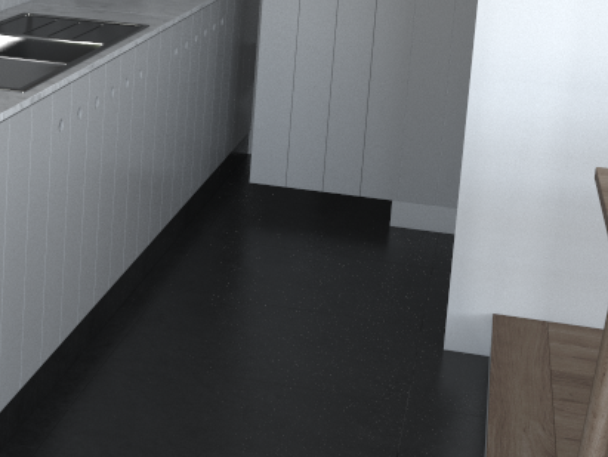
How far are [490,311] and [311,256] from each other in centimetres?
97

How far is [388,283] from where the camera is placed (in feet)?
15.6

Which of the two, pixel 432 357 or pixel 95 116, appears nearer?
pixel 95 116

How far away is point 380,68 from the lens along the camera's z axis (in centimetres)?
523

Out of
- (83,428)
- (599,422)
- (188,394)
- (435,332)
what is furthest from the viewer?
(435,332)

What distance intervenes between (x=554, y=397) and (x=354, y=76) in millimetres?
1982

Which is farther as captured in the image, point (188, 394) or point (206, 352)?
point (206, 352)

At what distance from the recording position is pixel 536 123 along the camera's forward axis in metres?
3.98

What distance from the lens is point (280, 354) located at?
4080mm

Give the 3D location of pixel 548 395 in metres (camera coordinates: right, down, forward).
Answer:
(0.64, 0.43, 3.63)

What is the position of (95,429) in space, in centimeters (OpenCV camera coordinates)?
(-54, 52, 350)

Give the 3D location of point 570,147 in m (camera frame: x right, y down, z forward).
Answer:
(0.79, -0.25, 3.99)

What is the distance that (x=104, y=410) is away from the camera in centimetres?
361

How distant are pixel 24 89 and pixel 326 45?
7.23 ft

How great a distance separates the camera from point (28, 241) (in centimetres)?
330

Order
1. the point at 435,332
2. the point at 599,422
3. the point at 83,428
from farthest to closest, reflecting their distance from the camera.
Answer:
the point at 435,332 > the point at 83,428 > the point at 599,422

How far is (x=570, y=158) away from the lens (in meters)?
4.00

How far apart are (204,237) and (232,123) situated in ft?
2.95

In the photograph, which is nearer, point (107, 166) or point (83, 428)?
point (83, 428)

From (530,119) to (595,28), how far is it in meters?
0.33

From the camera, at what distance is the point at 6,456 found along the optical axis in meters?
3.32

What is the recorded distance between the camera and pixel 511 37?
12.9 feet

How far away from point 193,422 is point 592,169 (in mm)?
1404
